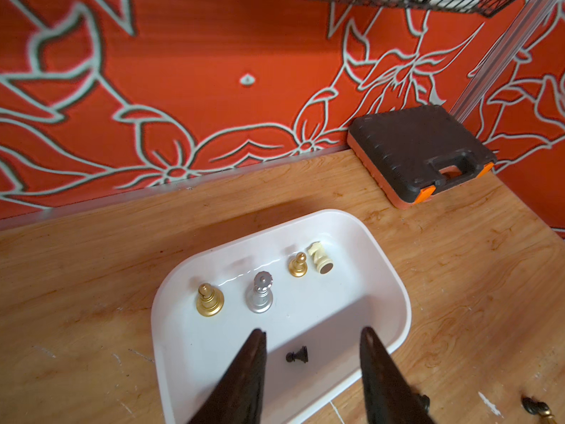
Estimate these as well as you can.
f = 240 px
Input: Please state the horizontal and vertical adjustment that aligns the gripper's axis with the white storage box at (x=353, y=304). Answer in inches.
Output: right 2.2 and down 6.5
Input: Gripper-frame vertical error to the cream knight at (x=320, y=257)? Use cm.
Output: down 11.9
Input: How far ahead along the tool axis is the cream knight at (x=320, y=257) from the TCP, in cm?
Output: 19.5
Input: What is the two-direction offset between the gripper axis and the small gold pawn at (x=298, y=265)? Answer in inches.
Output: left 0.7 and down 4.6
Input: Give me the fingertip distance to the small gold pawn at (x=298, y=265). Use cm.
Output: 21.4
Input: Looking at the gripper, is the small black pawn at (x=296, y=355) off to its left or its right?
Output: left
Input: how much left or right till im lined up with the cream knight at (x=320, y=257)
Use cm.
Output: right 1.2
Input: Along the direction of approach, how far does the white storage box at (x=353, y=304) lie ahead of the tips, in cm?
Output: 16.1
